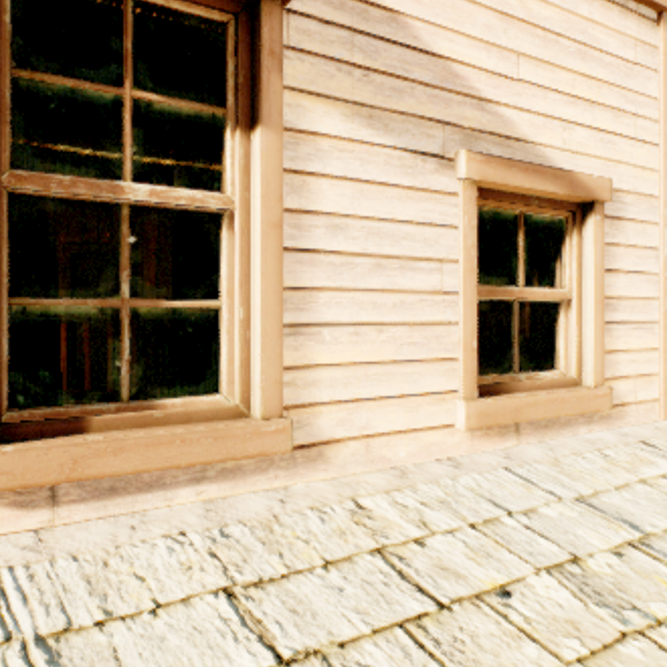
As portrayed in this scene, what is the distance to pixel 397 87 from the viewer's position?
3.02 m

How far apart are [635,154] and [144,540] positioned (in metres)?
3.80

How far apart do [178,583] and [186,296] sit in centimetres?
115

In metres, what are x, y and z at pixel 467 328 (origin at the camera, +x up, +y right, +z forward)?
(0.03, 0.63, 3.33)

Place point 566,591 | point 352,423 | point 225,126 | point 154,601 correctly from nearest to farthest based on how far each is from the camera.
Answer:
point 154,601, point 566,591, point 225,126, point 352,423

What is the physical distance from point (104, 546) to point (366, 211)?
1762 millimetres

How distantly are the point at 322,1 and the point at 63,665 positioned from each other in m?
2.61

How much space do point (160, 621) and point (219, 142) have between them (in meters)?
1.88

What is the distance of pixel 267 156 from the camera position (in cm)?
253

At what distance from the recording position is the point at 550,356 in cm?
507

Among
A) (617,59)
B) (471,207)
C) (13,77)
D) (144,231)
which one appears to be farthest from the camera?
(144,231)

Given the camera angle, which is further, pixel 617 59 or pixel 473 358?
pixel 617 59

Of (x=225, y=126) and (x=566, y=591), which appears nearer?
(x=566, y=591)

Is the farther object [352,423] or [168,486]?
[352,423]

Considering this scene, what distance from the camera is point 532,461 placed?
3.45 m

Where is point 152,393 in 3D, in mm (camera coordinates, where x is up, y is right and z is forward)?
(-699, -2162, 7378)

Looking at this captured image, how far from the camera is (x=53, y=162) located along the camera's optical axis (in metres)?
7.30

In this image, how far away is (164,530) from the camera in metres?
2.17

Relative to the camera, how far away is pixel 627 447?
3930 millimetres

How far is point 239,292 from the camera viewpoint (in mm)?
2549

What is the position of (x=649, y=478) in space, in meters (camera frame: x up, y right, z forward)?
(-0.71, 1.52, 3.53)

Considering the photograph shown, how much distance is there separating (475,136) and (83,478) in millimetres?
2500

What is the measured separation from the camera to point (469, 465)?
10.6 feet
